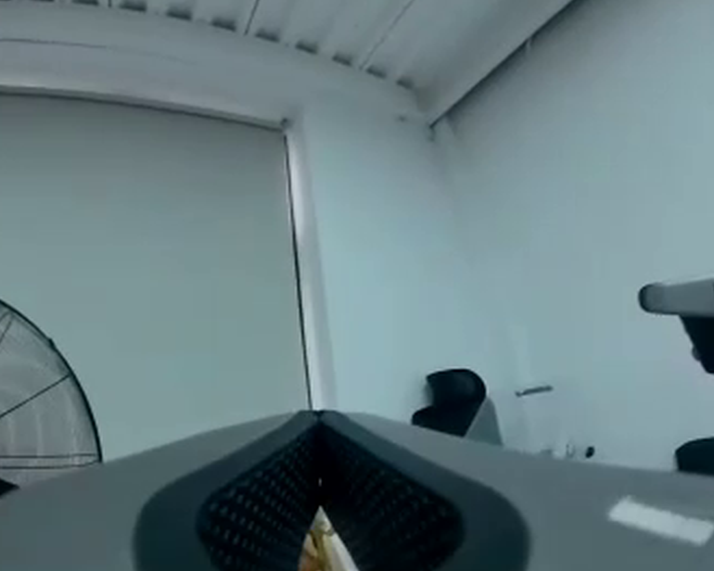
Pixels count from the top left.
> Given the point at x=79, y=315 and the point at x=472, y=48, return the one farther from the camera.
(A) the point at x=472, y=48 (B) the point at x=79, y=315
(A) the point at x=472, y=48
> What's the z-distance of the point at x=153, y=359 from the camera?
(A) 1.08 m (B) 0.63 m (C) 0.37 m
(A) 1.08 m
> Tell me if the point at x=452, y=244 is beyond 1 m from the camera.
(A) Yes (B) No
(A) Yes
